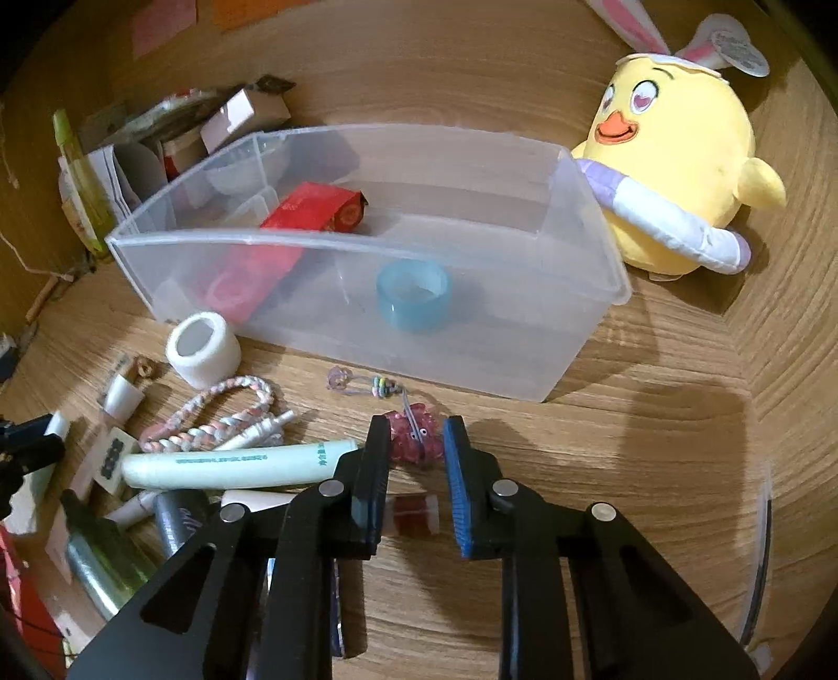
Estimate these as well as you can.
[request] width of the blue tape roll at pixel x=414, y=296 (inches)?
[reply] About 1.0in
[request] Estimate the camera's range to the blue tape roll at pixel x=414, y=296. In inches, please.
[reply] About 4.2in
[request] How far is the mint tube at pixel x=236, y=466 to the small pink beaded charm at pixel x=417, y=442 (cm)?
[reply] About 7.2cm
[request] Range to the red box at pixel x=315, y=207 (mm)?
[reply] About 206mm
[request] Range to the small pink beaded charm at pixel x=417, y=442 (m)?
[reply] About 0.126m
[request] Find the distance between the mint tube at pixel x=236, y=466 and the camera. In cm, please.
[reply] About 10.4cm
